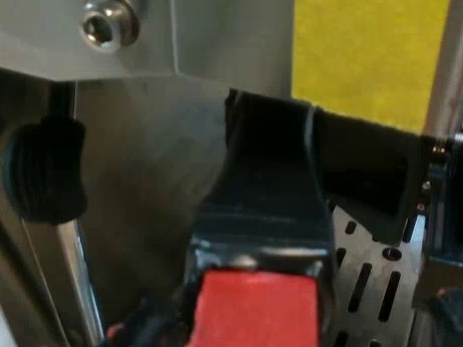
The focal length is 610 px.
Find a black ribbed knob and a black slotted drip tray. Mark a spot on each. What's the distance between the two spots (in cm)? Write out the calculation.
Black ribbed knob: pixel (46, 167), depth: about 16.4 cm
Black slotted drip tray: pixel (362, 298), depth: about 30.6 cm
Offset in the image plane: about 11.6 cm
Depth offset = 30.6 - 16.4 = 14.2 cm
Straight-line distance = sqrt(offset in the image plane^2 + depth offset^2) = sqrt(11.6^2 + 14.2^2) = 18.3 cm
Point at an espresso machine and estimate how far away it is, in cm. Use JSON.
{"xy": [221, 12], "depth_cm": 11.2}
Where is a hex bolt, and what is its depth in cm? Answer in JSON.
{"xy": [109, 24], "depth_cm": 11.5}
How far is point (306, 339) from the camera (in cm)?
9.7
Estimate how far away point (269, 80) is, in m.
0.113
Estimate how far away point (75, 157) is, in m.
0.171
